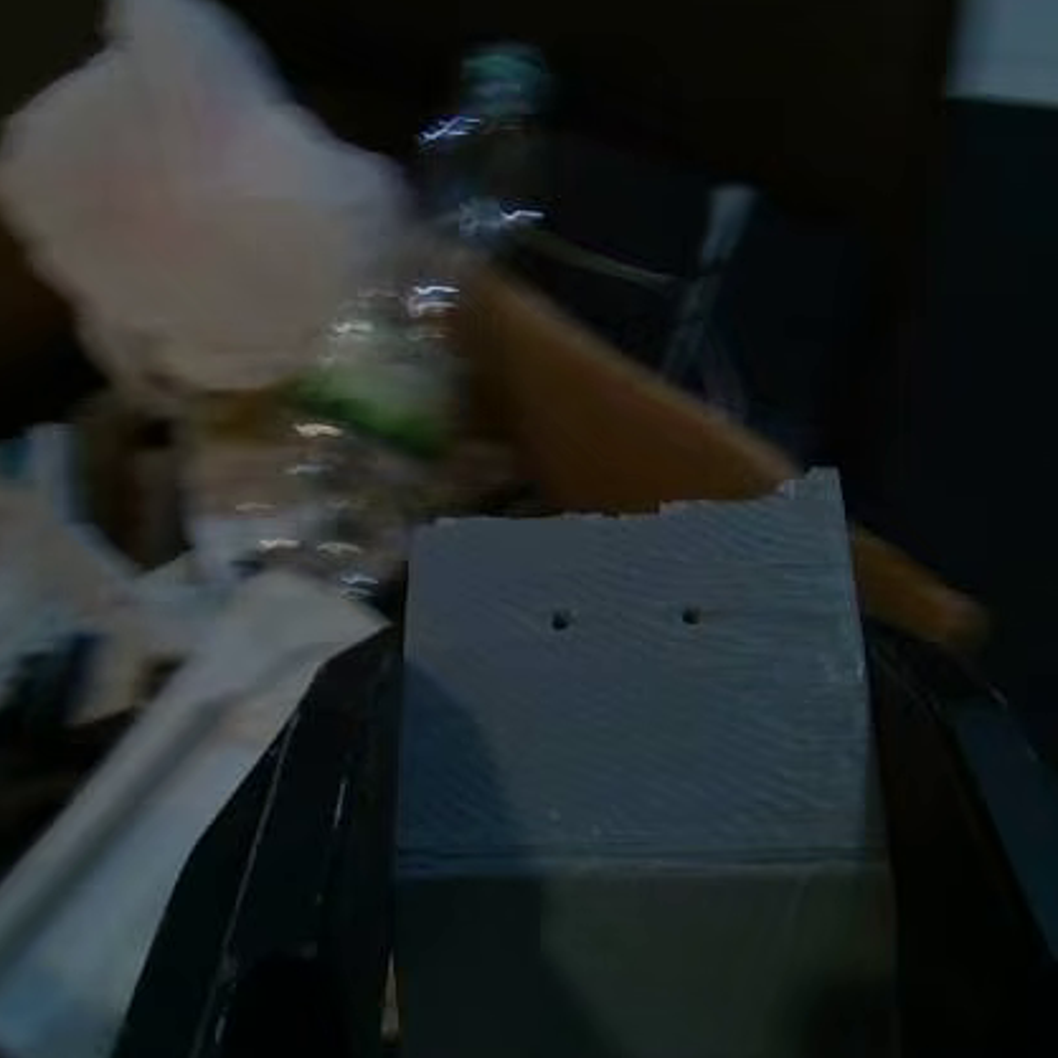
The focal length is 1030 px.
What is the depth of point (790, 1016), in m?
0.090
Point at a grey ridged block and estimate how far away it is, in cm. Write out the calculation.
Pixel: (645, 876)
Edge pixels: (402, 805), (876, 798)
Size in the image = √((876 − 402)² + (805 − 798)²) = 474 px
Real size ≈ 4.1 cm
Distance from the camera = focal length × real size ÷ size in the image = 1030 × 4.1 ÷ 474 = 8.9 cm
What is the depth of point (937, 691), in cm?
8.8
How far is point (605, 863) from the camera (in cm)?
8.8
